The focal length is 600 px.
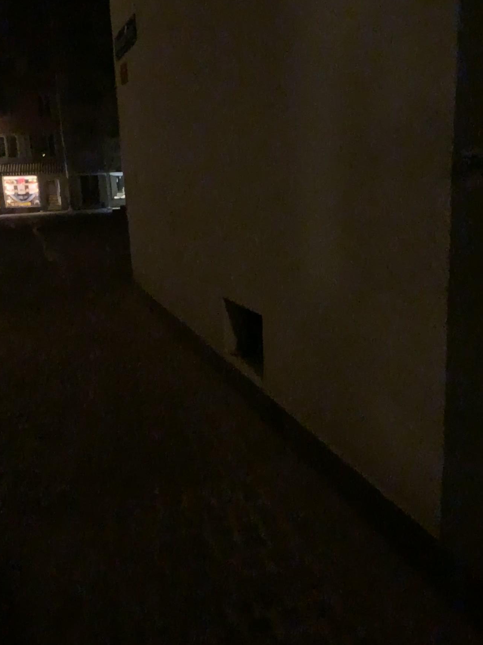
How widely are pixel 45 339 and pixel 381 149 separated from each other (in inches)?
145

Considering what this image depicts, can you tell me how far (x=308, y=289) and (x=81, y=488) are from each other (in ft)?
4.45

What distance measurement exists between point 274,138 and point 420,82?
1.08 m

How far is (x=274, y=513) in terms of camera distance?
8.07ft

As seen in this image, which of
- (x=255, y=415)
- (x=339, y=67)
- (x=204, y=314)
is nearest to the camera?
(x=339, y=67)

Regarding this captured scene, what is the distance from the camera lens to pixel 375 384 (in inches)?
87.5

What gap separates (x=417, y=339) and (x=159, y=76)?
3.43m

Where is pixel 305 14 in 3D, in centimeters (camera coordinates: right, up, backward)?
(26, 123, -236)

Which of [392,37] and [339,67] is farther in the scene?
[339,67]

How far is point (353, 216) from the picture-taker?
223cm

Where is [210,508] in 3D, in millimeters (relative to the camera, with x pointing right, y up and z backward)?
(-130, -775, -2519)

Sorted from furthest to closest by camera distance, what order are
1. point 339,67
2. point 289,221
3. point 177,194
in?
1. point 177,194
2. point 289,221
3. point 339,67

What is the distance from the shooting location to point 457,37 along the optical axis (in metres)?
1.61

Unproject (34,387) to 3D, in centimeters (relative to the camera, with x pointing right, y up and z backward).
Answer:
(-137, -43, -394)

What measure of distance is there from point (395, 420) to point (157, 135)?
348cm

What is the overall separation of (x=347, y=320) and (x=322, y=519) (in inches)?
31.6

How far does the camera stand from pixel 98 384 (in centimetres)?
394

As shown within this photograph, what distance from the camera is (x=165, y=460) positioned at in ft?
9.63

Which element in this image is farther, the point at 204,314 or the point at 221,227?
the point at 204,314

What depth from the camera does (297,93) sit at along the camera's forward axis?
251 centimetres

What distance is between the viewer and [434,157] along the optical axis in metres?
1.77

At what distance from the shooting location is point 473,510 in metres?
1.81
